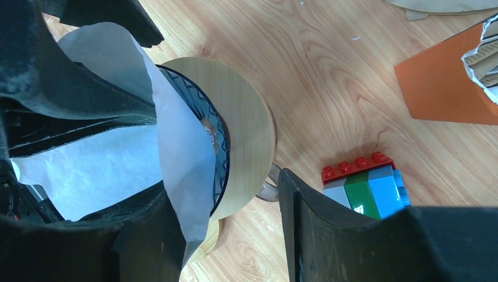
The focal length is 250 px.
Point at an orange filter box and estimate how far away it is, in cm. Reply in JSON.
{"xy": [445, 98], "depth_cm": 16.5}
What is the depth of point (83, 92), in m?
0.086
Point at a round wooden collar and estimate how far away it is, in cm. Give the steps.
Pixel: (239, 104)
Endpoints: (207, 59), (251, 199)
Span in the image = sqrt((251 - 207)^2 + (199 - 59)^2) = 147 px
True span: about 10.1 cm
Distance from the camera = focal length * true span / span in the image = 250 * 10.1 / 147 = 17.2 cm
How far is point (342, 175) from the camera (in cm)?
23.0
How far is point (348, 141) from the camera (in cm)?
25.7
